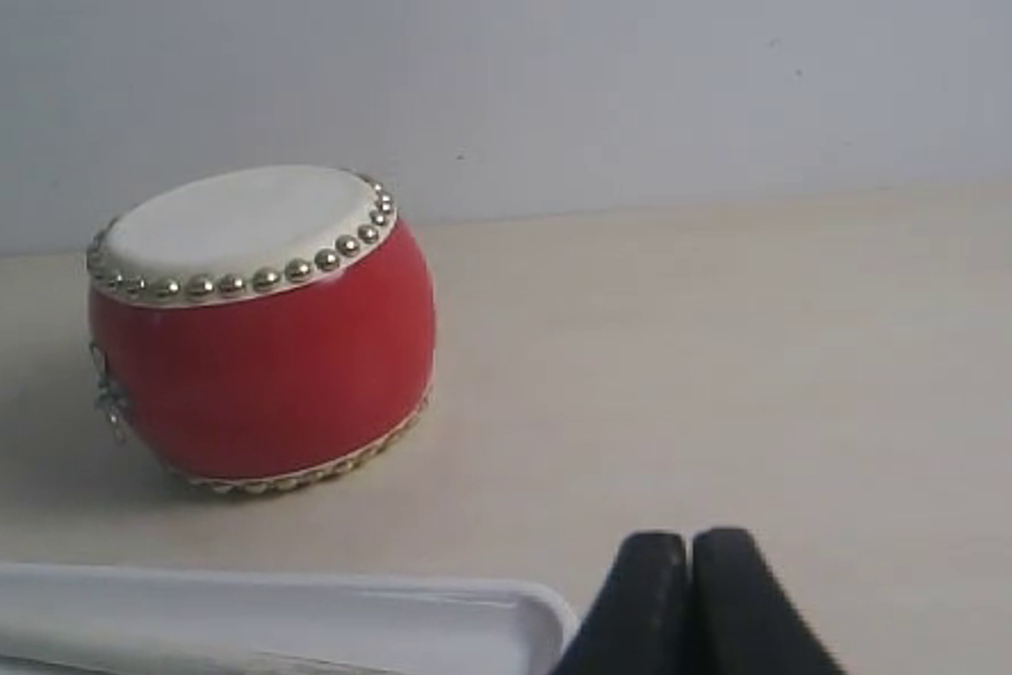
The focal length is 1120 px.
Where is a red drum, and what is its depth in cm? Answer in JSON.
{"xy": [260, 318], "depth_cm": 42.1}
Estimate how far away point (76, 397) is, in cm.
54.3
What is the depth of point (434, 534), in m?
0.431
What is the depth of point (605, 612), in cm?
9.7
